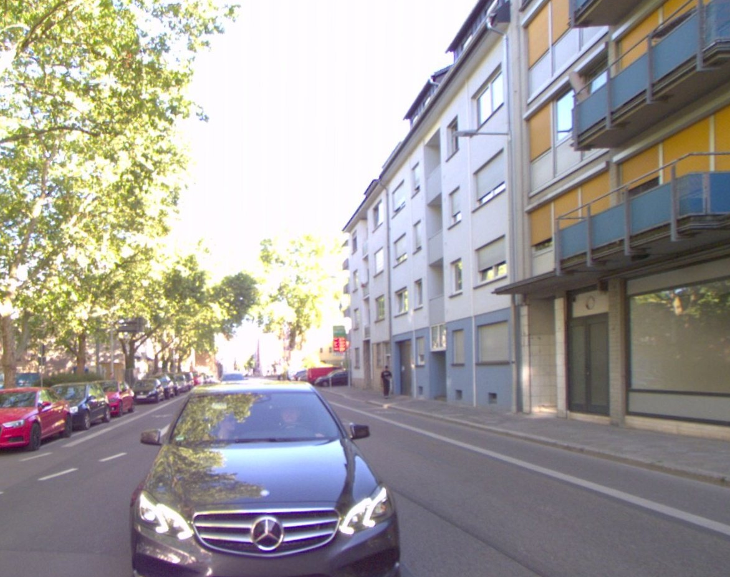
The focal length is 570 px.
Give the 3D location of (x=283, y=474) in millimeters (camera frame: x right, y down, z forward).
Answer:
(-606, 1371, 4051)

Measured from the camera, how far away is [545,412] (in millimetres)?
17975

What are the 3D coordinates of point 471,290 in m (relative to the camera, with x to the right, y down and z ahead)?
(3.62, 0.23, 22.80)

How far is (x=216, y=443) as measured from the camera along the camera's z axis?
5462mm

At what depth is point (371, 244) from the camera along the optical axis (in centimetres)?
3897

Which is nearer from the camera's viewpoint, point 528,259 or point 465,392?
point 528,259

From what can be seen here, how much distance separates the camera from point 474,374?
2231 cm

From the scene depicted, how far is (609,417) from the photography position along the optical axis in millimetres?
14943

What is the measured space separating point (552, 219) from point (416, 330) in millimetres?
12569

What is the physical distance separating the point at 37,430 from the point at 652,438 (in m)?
13.1

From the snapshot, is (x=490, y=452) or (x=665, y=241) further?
(x=490, y=452)

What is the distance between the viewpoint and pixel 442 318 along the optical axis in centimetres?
2596

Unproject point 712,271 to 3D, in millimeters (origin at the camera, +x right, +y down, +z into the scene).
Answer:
(6129, -154, 12466)

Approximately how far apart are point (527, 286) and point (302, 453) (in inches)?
502

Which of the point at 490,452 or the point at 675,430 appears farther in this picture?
the point at 675,430

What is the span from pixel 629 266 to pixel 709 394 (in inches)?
153

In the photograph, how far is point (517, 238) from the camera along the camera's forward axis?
19.4 meters

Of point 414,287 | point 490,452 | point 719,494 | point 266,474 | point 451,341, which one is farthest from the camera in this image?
point 414,287

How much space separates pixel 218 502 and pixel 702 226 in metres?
9.80

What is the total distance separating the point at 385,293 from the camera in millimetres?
35413

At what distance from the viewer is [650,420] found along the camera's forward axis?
13.6 m

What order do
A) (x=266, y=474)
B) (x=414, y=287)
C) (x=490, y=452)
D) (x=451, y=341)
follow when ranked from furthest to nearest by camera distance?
(x=414, y=287) → (x=451, y=341) → (x=490, y=452) → (x=266, y=474)

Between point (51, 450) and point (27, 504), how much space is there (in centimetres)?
587
